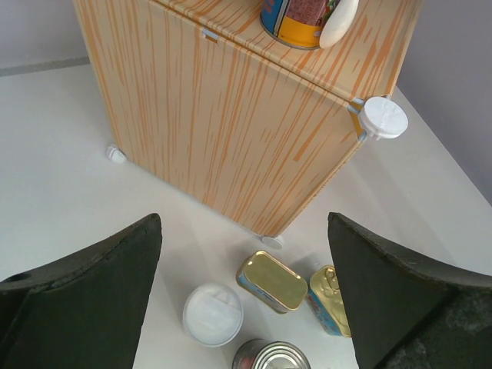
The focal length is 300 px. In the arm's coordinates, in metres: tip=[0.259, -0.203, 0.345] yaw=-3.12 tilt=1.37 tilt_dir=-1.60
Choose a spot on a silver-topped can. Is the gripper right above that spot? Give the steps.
Silver-topped can: at (258, 354)
Going straight down, the gripper lands at: (204, 290)
Error right in the image ≈ 0.066 m
Error up in the image ≈ -0.063 m
Image right, in the arm's axes = (cos(yaw), sin(yaw)) = (cos(-3.12), sin(-3.12)) = (-1.000, -0.022)
Image up, in the arm's axes = (-sin(yaw), cos(yaw)) = (0.022, -1.000)
Move = error right × image right + error up × image up = 0.066 × (-1.000, -0.022) + (-0.063) × (0.022, -1.000) = (-0.067, 0.062) m
Goal = tip + move = (0.259, -0.203) + (-0.067, 0.062) = (0.192, -0.141) m
Distance to move = √((-0.067)² + 0.062²) = 0.091 m
Lined up (within 0.02 m)? 0.091 ≥ 0.02, so no
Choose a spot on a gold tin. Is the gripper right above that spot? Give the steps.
Gold tin: at (262, 276)
Going straight down, the gripper lands at: (204, 290)
Error right in the image ≈ 0.088 m
Error up in the image ≈ 0.033 m
Image right, in the arm's axes = (cos(yaw), sin(yaw)) = (cos(-3.12), sin(-3.12)) = (-1.000, -0.022)
Image up, in the arm's axes = (-sin(yaw), cos(yaw)) = (0.022, -1.000)
Move = error right × image right + error up × image up = 0.088 × (-1.000, -0.022) + 0.033 × (0.022, -1.000) = (-0.087, -0.035) m
Goal = tip + move = (0.259, -0.203) + (-0.087, -0.035) = (0.172, -0.238) m
Distance to move = √((-0.087)² + (-0.035)²) = 0.094 m
Lined up (within 0.02 m)? 0.094 ≥ 0.02, so no
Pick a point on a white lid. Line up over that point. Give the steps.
White lid: at (212, 314)
Going straight down, the gripper lands at: (204, 290)
Error right in the image ≈ 0.010 m
Error up in the image ≈ -0.025 m
Image right, in the arm's axes = (cos(yaw), sin(yaw)) = (cos(-3.12), sin(-3.12)) = (-1.000, -0.022)
Image up, in the arm's axes = (-sin(yaw), cos(yaw)) = (0.022, -1.000)
Move = error right × image right + error up × image up = 0.010 × (-1.000, -0.022) + (-0.025) × (0.022, -1.000) = (-0.011, 0.025) m
Goal = tip + move = (0.259, -0.203) + (-0.011, 0.025) = (0.248, -0.178) m
Distance to move = √((-0.011)² + 0.025²) = 0.027 m
Lined up to begin with (within 0.02 m)? 0.027 ≥ 0.02, so no
